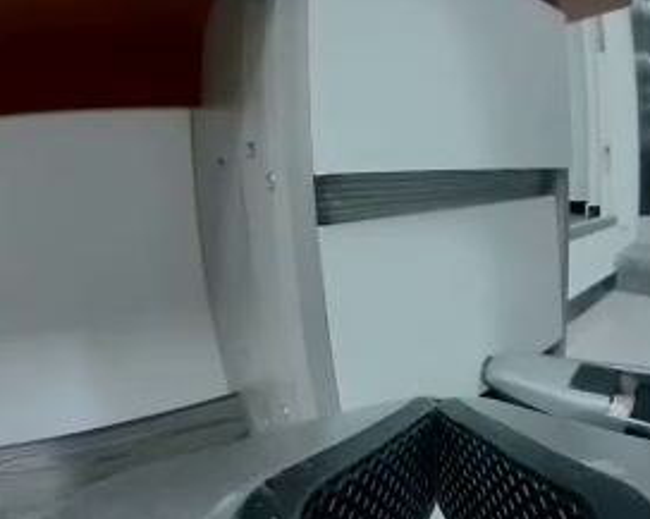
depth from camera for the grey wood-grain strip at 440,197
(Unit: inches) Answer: 7.0 in
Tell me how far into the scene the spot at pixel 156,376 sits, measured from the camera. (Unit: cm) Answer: 37.4 cm
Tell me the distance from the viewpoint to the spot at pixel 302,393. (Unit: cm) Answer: 17.3 cm
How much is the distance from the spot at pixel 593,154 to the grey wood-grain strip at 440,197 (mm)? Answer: 1648 mm
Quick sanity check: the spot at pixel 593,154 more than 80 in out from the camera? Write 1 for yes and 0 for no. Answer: 0
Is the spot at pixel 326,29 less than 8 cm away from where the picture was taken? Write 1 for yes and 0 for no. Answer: 0
